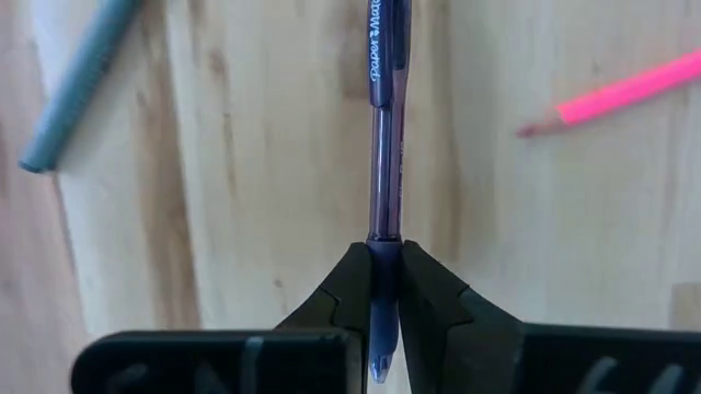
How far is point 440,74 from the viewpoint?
12.3 centimetres

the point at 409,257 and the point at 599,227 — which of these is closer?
the point at 409,257

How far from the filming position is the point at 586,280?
0.13 meters

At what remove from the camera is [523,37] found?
12.1 centimetres

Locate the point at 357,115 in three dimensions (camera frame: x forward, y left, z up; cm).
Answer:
(12.4, -0.2, 3.0)

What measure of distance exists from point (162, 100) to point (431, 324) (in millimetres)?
113

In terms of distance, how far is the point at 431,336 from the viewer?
7.3 cm

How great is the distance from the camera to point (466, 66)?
122mm

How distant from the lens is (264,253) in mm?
130

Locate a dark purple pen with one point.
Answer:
[381, 130]

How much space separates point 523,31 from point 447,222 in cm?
7.1

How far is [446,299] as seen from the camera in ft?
0.23

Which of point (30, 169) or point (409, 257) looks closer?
point (409, 257)

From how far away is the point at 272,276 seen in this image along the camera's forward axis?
0.432 feet

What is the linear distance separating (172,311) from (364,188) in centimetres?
8.6

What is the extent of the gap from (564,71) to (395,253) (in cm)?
9.0

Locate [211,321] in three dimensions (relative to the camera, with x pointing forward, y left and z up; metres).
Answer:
(0.134, 0.053, -0.046)
